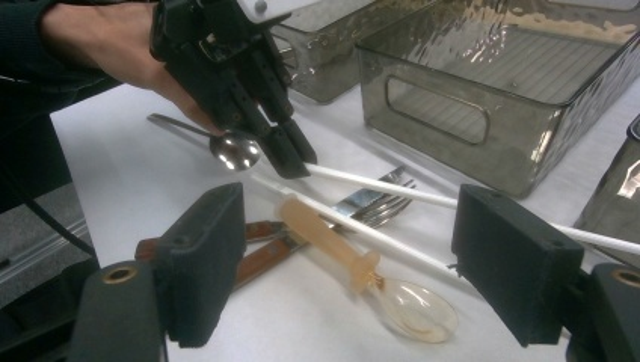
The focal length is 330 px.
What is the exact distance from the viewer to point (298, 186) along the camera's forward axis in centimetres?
26.6

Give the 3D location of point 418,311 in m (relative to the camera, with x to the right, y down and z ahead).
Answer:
(0.054, 0.071, 0.178)

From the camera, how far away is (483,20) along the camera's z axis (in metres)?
0.36

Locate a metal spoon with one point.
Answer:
(236,148)

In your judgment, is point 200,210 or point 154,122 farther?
point 154,122

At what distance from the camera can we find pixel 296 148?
0.791 feet

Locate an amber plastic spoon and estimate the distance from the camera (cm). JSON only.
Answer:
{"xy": [355, 264], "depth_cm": 19.1}

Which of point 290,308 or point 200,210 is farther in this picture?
point 290,308

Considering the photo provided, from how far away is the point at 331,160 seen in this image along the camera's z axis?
28.1 cm

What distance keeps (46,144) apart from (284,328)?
4.615 feet

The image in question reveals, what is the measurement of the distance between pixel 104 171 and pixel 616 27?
53.1 centimetres

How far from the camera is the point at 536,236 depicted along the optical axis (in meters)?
0.07

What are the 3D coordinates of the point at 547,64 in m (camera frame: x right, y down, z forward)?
(0.229, -0.118, 0.327)

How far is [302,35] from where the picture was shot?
0.29 meters

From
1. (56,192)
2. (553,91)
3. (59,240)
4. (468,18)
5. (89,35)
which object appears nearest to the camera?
(89,35)

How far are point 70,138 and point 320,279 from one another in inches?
14.03

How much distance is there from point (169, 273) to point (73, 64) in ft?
0.82

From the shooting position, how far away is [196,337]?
2.69 inches

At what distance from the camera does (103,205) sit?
28.8cm
